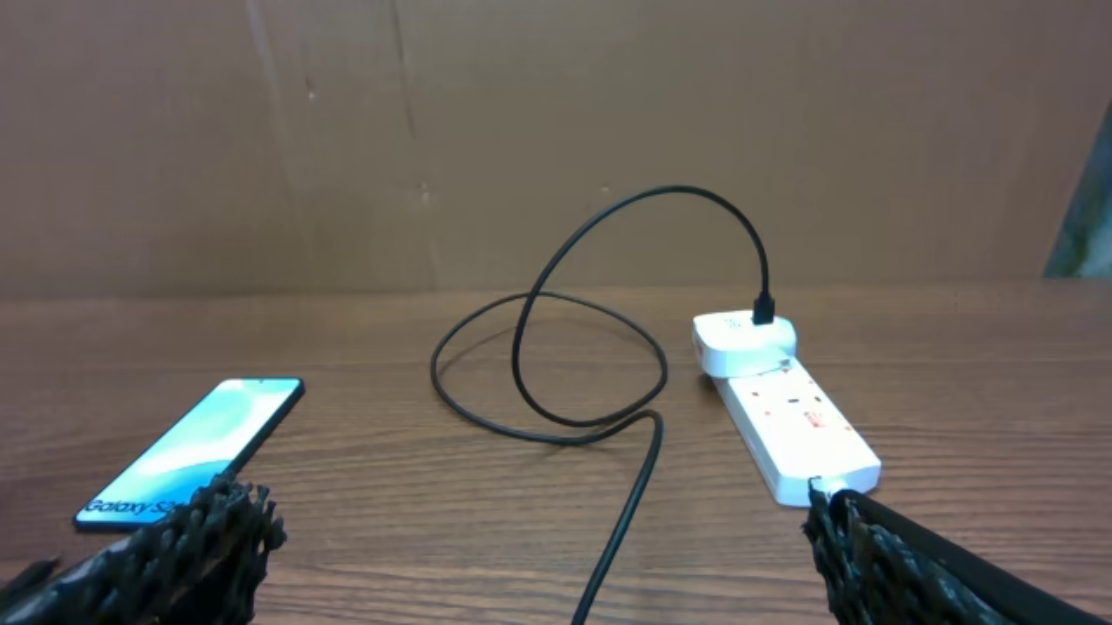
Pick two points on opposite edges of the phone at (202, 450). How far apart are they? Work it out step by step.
True span ≈ 15.5 cm
Edges: (115, 530), (280, 379)
Apparent span = √((280 − 115)² + (530 − 379)²) = 224 px
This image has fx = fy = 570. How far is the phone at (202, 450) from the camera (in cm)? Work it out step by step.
Depth = focal length × true span / apparent span = 570 × 15.5 / 224 = 39.4 cm
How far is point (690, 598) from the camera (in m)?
0.28
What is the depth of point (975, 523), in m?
0.31
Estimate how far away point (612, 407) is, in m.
0.43
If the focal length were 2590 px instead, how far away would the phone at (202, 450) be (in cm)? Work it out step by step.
Depth = focal length × true span / apparent span = 2590 × 15.5 / 224 = 179.2 cm
